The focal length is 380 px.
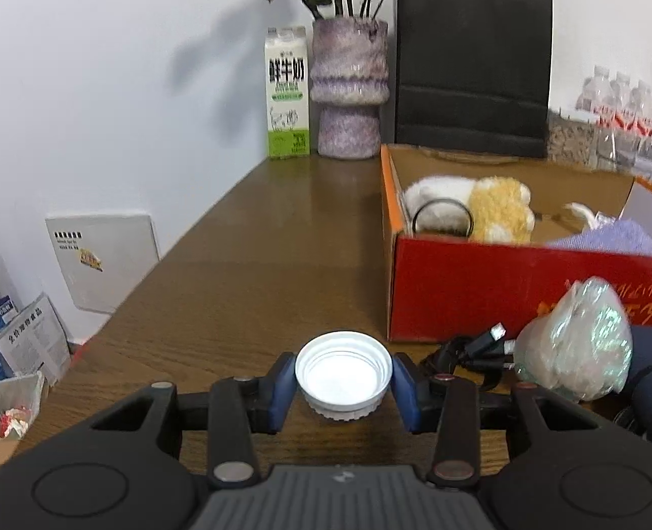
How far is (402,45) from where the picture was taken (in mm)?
515

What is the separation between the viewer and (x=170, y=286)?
0.948 ft

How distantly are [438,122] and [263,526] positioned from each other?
0.616m

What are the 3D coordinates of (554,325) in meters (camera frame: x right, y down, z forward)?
(0.109, 0.029, 0.155)

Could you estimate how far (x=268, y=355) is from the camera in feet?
0.724

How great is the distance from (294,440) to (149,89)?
0.813 m

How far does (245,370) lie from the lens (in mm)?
210

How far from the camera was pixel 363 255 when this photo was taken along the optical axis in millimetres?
323

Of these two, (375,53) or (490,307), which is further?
(375,53)

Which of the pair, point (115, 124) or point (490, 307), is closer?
point (490, 307)

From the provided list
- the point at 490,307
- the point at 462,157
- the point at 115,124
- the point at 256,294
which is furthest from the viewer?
the point at 115,124

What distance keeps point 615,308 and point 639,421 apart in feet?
0.195

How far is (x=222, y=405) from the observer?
87 mm

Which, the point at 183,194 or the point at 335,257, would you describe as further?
the point at 183,194

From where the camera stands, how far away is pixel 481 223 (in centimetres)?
28.0

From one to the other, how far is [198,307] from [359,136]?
1.451 ft

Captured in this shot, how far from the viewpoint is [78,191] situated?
0.860 metres

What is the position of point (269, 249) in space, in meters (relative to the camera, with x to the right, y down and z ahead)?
(-0.051, -0.014, 0.341)

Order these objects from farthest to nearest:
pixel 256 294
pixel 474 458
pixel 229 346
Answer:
pixel 256 294, pixel 229 346, pixel 474 458

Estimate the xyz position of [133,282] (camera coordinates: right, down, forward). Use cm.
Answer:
(-54.4, 4.8, 96.7)

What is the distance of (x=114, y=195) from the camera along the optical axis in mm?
850

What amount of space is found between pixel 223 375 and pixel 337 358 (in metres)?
0.089

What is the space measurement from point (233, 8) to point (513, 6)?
1.698 ft
